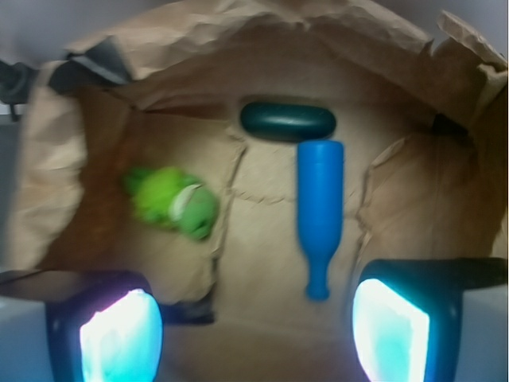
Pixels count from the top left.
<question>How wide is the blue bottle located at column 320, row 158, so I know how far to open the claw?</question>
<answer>Roughly 3.0 centimeters.</answer>
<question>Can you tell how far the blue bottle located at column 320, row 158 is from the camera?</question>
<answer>17.1 centimeters or so.</answer>
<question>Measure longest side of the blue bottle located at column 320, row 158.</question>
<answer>close to 11.0 centimeters</answer>
